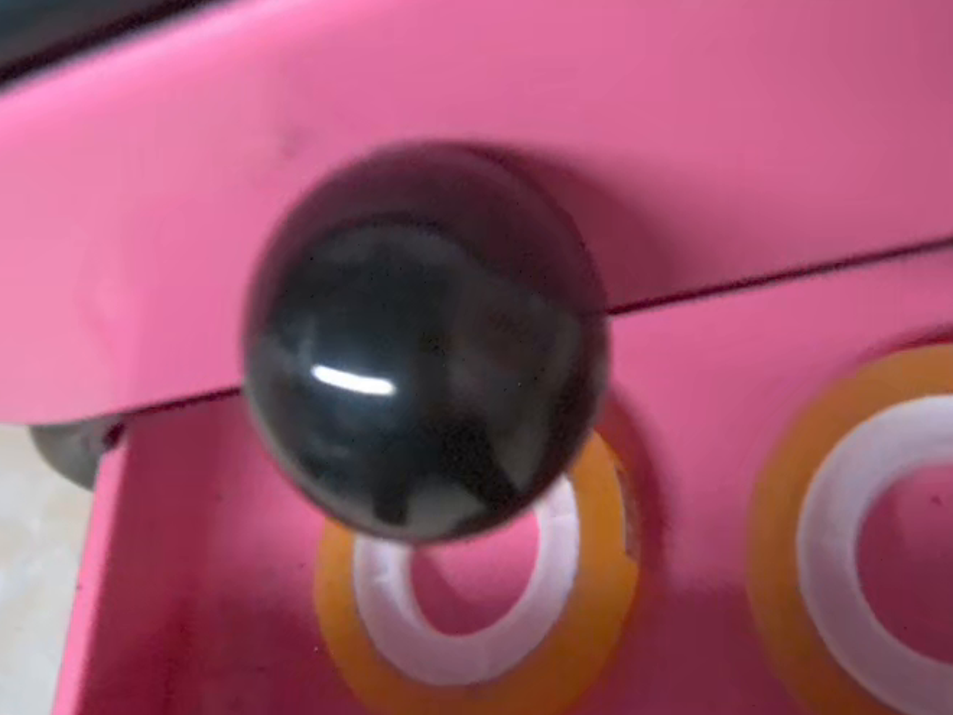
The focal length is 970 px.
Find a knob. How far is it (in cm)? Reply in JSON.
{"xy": [423, 309], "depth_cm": 7.1}
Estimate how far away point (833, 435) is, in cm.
13.5
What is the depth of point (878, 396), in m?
0.13
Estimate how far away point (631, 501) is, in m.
0.15
